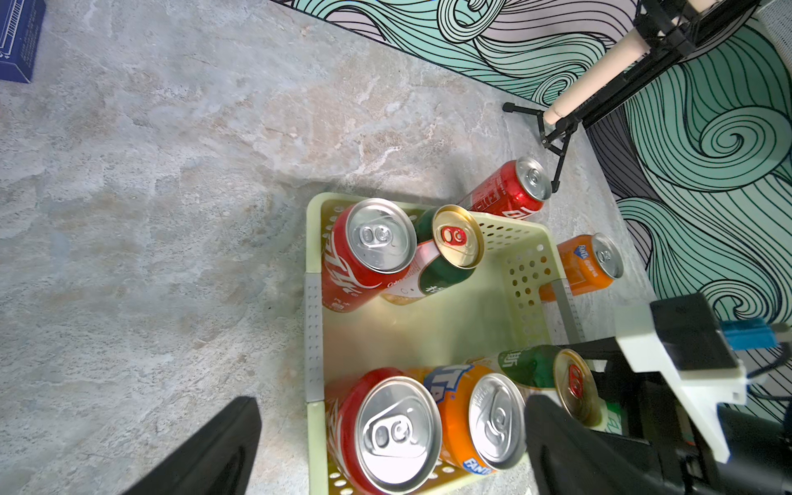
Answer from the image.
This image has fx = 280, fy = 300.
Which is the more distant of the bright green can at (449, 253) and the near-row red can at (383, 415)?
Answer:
The bright green can.
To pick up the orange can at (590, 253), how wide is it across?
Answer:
7.0 centimeters.
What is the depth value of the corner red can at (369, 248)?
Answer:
18.9 centimeters.
